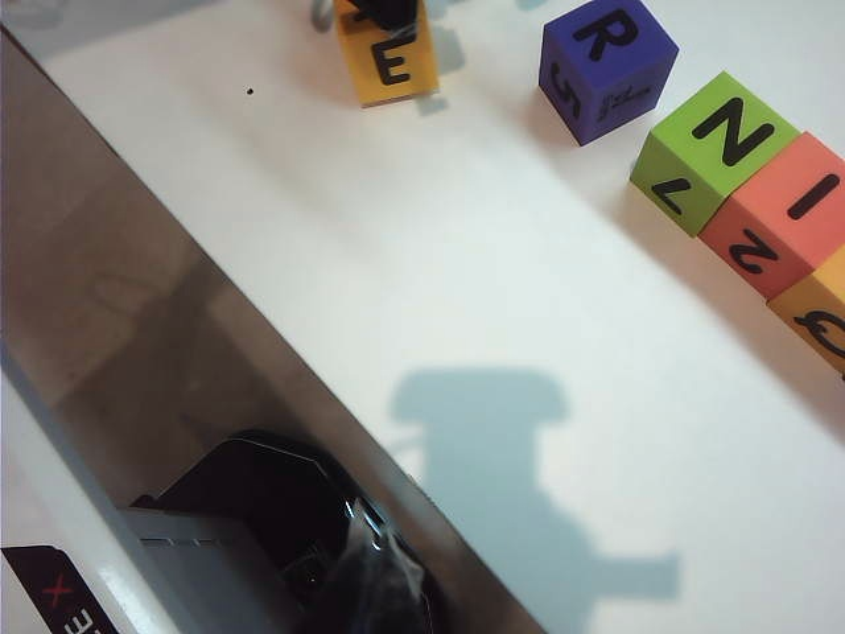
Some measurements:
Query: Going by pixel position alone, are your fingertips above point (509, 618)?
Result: Yes.
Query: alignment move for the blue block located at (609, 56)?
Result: Pointing the fingers straight at the blue block located at (609, 56) calls for a shift of 10 centimetres to the right and 3 centimetres up.
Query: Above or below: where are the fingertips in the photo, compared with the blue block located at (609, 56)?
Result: In the photo, the fingertips are below the blue block located at (609, 56).
